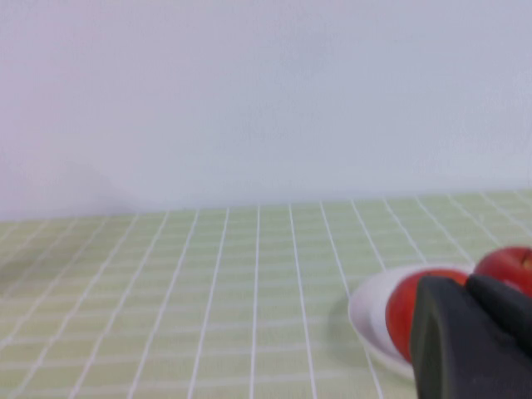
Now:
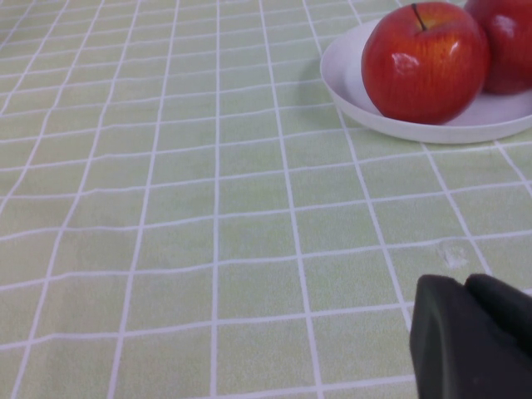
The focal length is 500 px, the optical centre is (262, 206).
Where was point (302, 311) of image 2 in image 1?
out of view
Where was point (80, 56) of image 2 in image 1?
[134, 282]
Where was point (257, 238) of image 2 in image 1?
out of view
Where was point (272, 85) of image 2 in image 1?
[304, 321]
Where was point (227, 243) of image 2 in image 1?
out of view
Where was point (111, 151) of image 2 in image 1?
[153, 380]
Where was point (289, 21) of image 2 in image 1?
[320, 260]
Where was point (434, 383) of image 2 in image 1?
on the gripper
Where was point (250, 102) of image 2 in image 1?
[284, 337]
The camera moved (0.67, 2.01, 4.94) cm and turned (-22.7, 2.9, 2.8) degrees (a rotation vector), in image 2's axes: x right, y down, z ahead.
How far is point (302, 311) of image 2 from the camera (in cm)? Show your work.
Match in image 1: out of view, so can't triangulate
Depth ≈ 26.1 cm
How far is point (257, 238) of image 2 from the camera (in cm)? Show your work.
Match in image 1: out of view, so can't triangulate
Depth ≈ 30.3 cm
